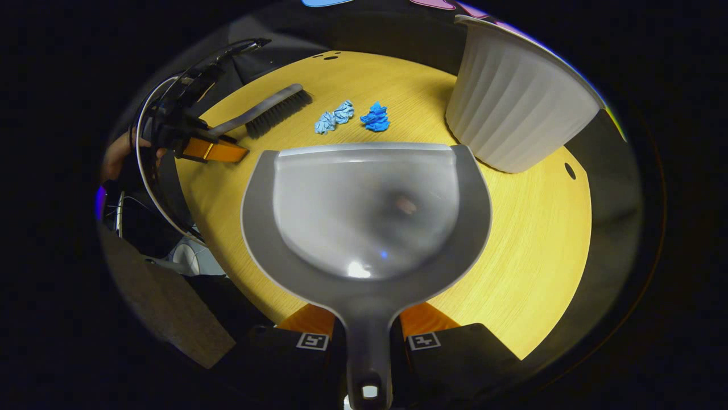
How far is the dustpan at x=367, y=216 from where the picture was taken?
Approx. 16.2 centimetres

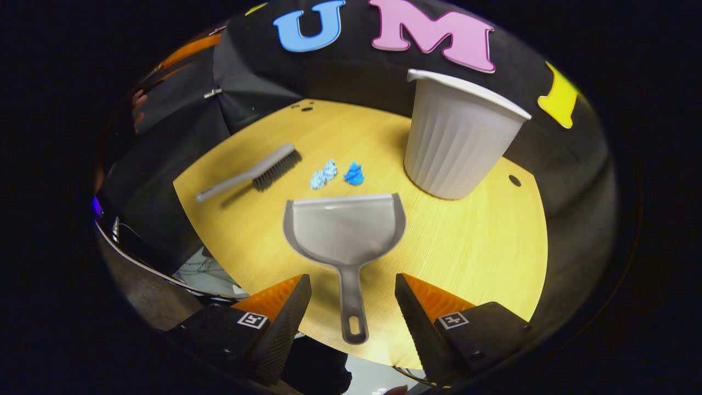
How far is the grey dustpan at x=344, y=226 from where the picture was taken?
Approx. 30.1 centimetres

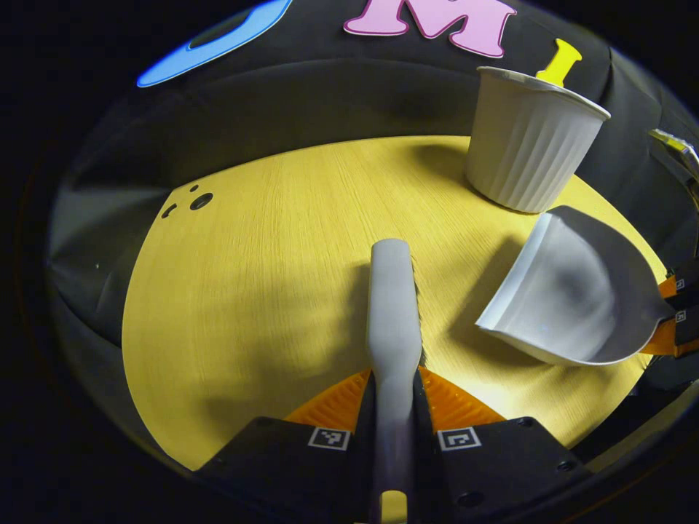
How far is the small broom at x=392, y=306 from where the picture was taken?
Approx. 12.6 centimetres

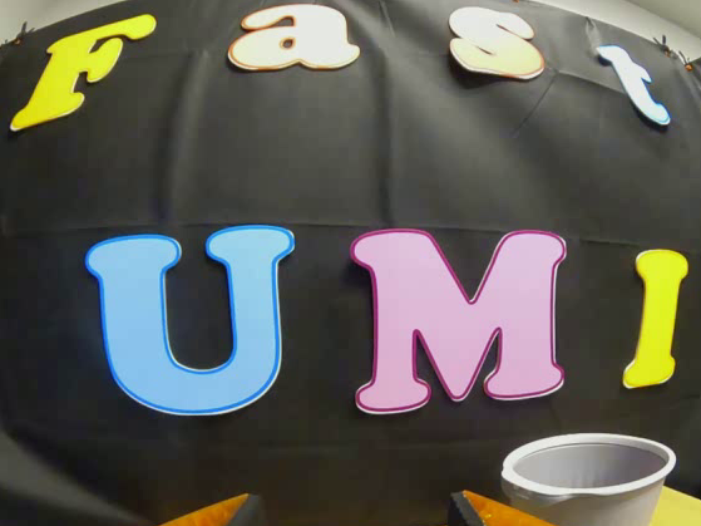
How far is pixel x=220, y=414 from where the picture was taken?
Approx. 55.7 centimetres

